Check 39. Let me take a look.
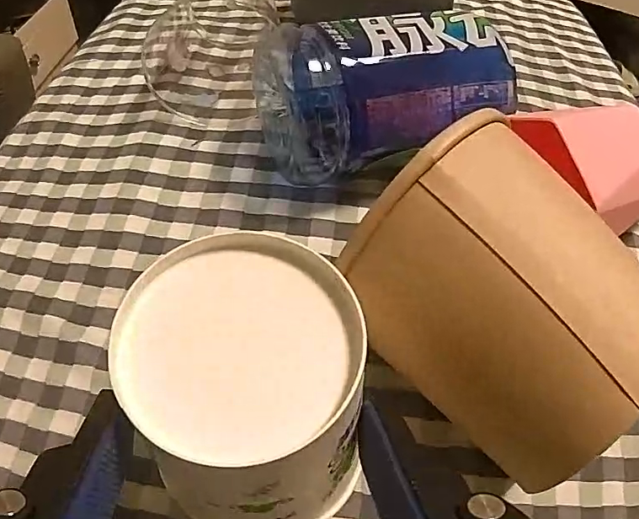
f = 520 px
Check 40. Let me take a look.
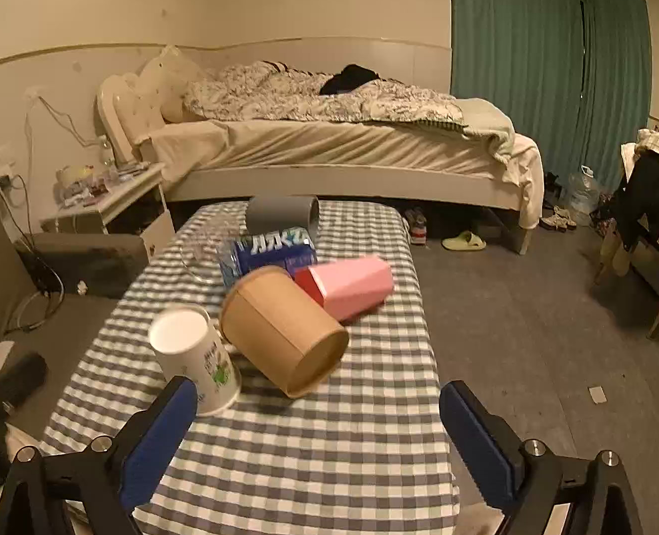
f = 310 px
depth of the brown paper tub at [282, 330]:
22.9 centimetres
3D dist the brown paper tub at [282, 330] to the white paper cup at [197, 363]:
7.1 centimetres
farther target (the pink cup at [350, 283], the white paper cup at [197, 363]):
The pink cup
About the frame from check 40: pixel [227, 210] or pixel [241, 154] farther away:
Pixel [241, 154]
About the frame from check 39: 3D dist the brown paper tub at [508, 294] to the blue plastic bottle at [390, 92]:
10.8 centimetres
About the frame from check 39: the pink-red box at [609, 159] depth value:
17.6 centimetres
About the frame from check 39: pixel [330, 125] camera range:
19.9 centimetres
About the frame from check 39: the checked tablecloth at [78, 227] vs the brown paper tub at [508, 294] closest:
The brown paper tub
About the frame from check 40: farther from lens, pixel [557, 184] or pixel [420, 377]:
Pixel [557, 184]
